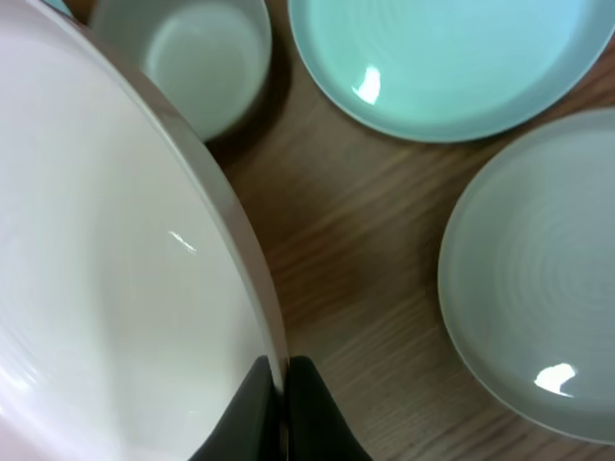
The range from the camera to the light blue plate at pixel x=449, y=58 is 26 cm.
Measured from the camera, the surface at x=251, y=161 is 28 cm away.
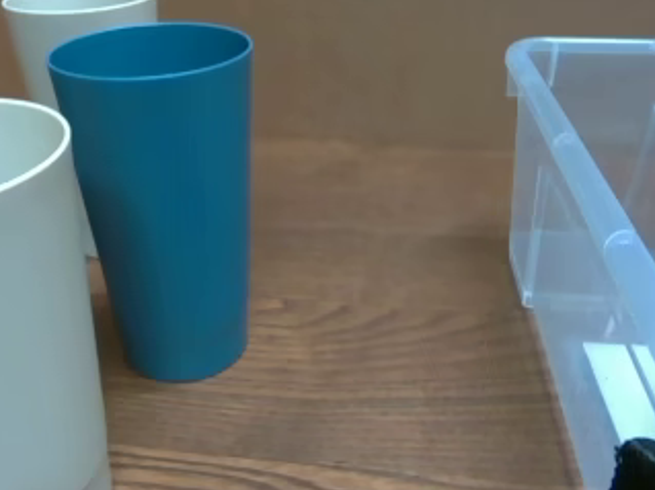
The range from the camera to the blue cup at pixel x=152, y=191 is 28 cm.
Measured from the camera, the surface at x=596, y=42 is 38 cm away.
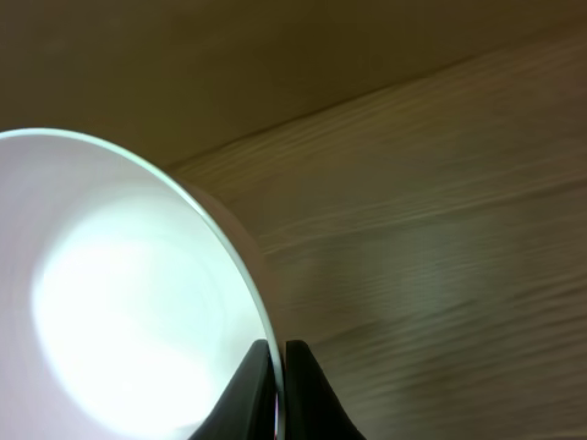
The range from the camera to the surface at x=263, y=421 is 7 cm.
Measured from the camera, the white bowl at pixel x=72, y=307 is 16 cm away.
